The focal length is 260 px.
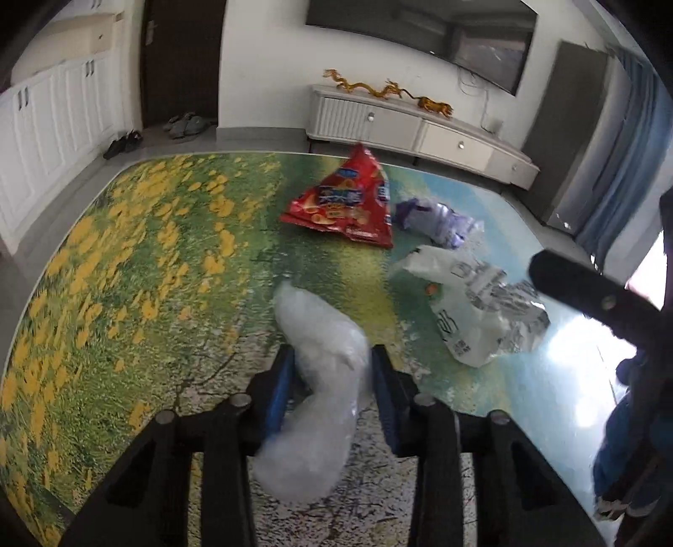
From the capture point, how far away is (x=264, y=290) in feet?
0.51

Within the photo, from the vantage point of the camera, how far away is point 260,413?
7.3 centimetres

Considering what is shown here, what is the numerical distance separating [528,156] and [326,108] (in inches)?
69.67

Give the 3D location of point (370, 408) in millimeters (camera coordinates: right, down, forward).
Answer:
(19, 63, 118)

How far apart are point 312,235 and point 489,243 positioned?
0.612 feet

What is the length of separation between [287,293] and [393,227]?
122 mm

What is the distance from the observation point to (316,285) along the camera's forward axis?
0.16 m

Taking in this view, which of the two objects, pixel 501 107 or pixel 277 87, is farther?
pixel 501 107

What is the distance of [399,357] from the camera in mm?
139

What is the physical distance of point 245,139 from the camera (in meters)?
1.44

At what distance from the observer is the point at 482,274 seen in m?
0.13

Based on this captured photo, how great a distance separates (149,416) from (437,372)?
0.524 ft

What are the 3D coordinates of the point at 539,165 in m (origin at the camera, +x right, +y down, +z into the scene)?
(1.699, -0.976, 1.452)

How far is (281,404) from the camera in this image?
8.5 centimetres

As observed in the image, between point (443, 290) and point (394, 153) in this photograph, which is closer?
point (443, 290)

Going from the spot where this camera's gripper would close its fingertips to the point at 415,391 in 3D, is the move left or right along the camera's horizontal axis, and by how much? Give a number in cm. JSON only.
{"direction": "right", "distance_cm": 3.0}

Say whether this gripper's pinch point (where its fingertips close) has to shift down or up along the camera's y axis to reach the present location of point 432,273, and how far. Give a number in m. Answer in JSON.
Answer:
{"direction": "up", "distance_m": 0.040}

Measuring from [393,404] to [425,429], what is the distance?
0.051 ft

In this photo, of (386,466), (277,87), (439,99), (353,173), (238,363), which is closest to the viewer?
(386,466)

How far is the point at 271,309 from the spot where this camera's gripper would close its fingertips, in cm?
4.4

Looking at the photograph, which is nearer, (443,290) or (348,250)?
(443,290)

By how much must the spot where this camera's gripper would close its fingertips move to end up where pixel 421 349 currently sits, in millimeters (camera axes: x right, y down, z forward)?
(53, 5, 14)

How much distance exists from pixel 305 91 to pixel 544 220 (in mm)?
1988

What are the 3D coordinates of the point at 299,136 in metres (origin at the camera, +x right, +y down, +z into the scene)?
(-0.223, -0.964, 1.499)

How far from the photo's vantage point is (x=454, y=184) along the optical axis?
31.7 cm

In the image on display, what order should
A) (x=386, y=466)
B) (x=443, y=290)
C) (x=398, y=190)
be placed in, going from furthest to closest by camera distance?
(x=398, y=190) > (x=443, y=290) > (x=386, y=466)

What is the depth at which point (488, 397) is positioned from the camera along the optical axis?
0.417 feet
